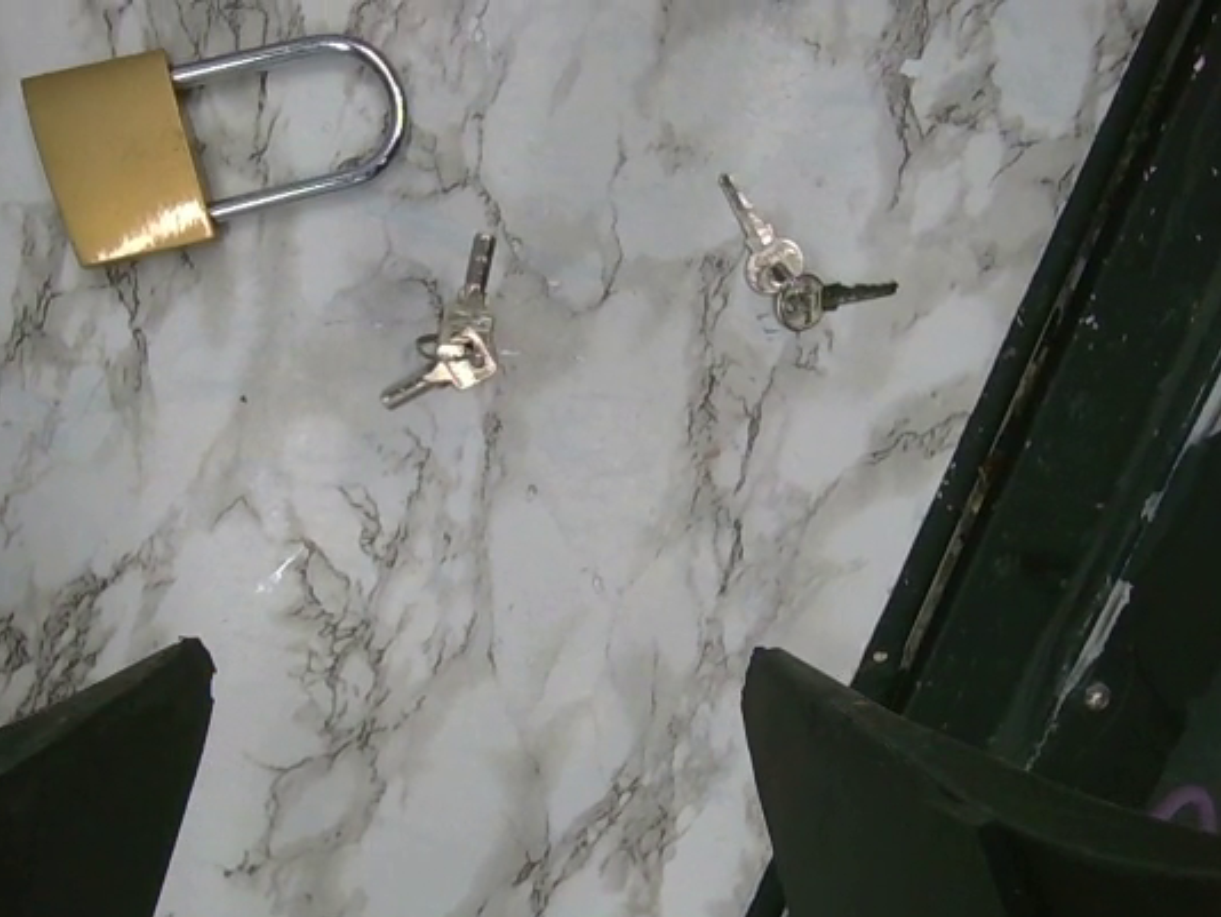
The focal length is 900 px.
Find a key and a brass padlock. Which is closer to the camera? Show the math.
Key: pixel (458, 353), depth ≈ 31.4 cm
Brass padlock: pixel (108, 124), depth ≈ 27.2 cm
Comparison: 27.2 < 31.4
Closer to the camera: brass padlock
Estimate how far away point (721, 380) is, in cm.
32.6
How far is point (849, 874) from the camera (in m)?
0.106
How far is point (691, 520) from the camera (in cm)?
34.0
